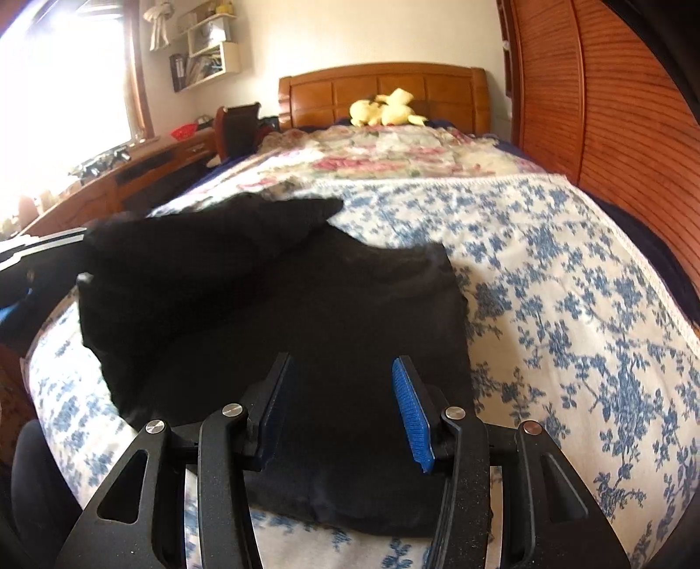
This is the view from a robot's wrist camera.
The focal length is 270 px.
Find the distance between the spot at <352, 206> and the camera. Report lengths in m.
around 0.544 m
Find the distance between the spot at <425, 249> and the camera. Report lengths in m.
around 0.319 m
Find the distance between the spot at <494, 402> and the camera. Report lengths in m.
around 0.181 m
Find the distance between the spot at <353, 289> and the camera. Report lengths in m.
around 0.250 m
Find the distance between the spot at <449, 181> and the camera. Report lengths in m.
around 0.595 m
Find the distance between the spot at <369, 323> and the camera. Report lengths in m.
around 0.214 m
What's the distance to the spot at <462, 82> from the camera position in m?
around 1.219 m
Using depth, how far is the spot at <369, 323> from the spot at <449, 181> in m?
around 0.542 m
